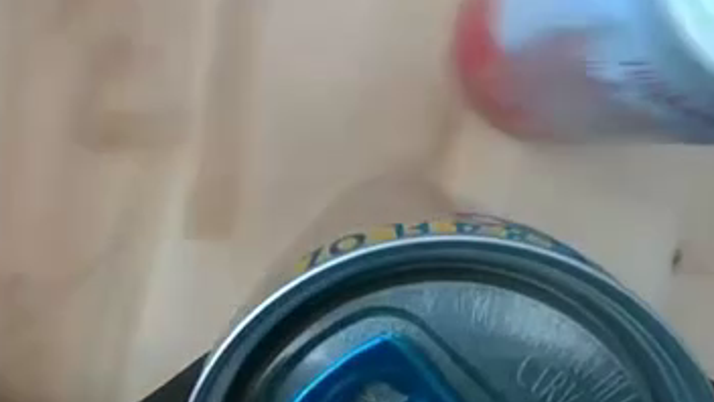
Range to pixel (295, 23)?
0.225 metres
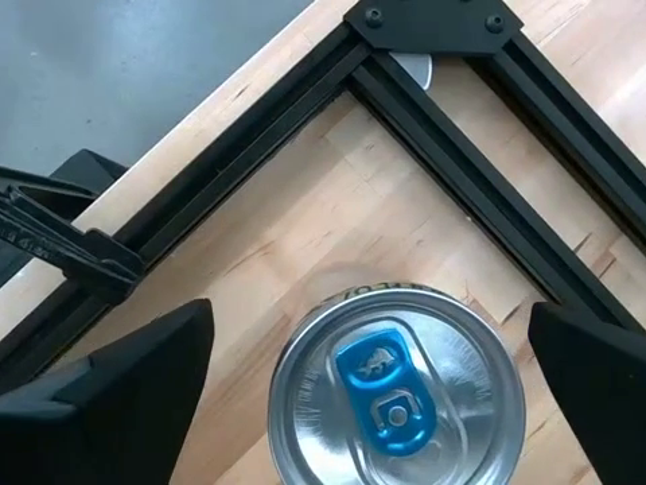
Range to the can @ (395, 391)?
0.090 metres
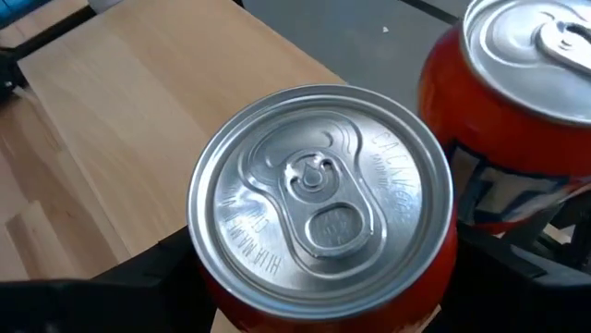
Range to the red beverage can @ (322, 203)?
0.069 metres
